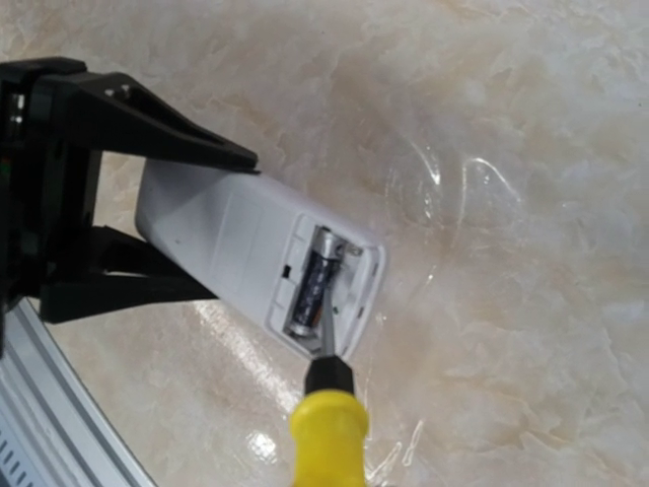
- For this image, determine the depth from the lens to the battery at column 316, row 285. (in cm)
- 19cm
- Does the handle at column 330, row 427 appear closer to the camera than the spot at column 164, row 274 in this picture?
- yes
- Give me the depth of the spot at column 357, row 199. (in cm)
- 32cm
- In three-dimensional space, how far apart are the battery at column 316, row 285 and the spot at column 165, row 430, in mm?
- 218mm
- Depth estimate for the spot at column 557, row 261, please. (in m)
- 0.27m
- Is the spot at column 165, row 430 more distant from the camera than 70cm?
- no
